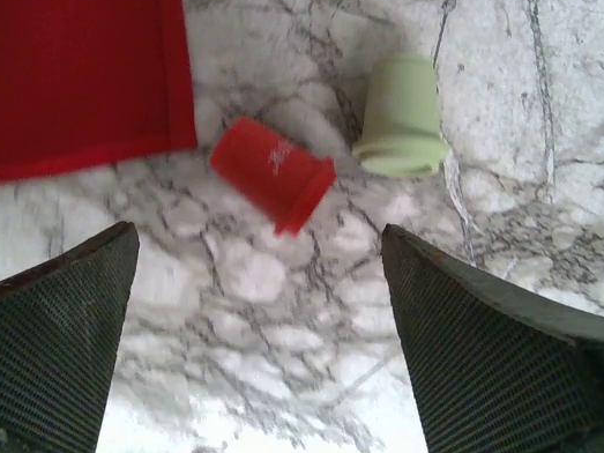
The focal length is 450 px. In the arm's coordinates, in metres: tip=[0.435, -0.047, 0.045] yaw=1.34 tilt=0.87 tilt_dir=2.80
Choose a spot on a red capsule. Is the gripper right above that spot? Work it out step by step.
Red capsule: pixel (273, 172)
Where the gripper would land: (235, 220)
Offset right in the image ~ 0.012 m
Offset up in the image ~ 0.019 m
Image right, in the arm's axes = (cos(yaw), sin(yaw)) = (cos(1.34), sin(1.34)) = (0.229, 0.973)
Image up, in the arm's axes = (-sin(yaw), cos(yaw)) = (-0.973, 0.229)
Move = offset right * image right + offset up * image up = 0.012 * (0.229, 0.973) + 0.019 * (-0.973, 0.229) = (-0.016, 0.016) m
New position = tip + move = (0.435, -0.047) + (-0.016, 0.016) = (0.419, -0.031) m
Distance to move = sqrt((-0.016)**2 + 0.016**2) = 0.023 m
Lined up (within 0.02 m)? 0.023 >= 0.02, so no
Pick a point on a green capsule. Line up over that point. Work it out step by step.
Green capsule: pixel (400, 117)
Where the gripper would land: (235, 220)
Offset right in the image ~ 0.059 m
Offset up in the image ~ 0.041 m
Image right, in the arm's axes = (cos(yaw), sin(yaw)) = (cos(1.34), sin(1.34)) = (0.229, 0.973)
Image up, in the arm's axes = (-sin(yaw), cos(yaw)) = (-0.973, 0.229)
Move = offset right * image right + offset up * image up = 0.059 * (0.229, 0.973) + 0.041 * (-0.973, 0.229) = (-0.026, 0.067) m
New position = tip + move = (0.435, -0.047) + (-0.026, 0.067) = (0.409, 0.020) m
Distance to move = sqrt((-0.026)**2 + 0.067**2) = 0.072 m
Lined up to begin with (within 0.02 m)? 0.072 >= 0.02, so no
